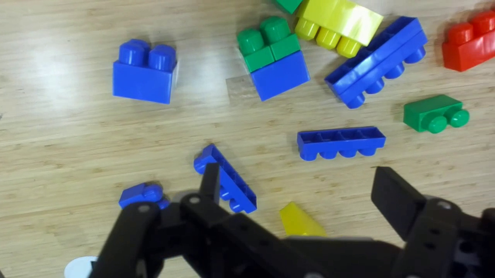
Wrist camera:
Question: where is the green block at x=435, y=112 relative to the blue block at x=396, y=46 in camera left/right, up/down, forward/back terms? Roughly is fine.
Answer: Right 8 centimetres / down 8 centimetres / forward 4 centimetres

Question: Picture-wise, does getting the bright blue studded brick at x=346, y=141 to the blue block at x=396, y=46 require moving it down or up?
Answer: Up

Question: Is the bright blue studded brick at x=346, y=141 more than 7.5 centimetres wide?
Answer: No

Question: Tell me whether the bright blue studded brick at x=346, y=141 is left or right of the green block at x=435, y=112 in the image.
Answer: Left

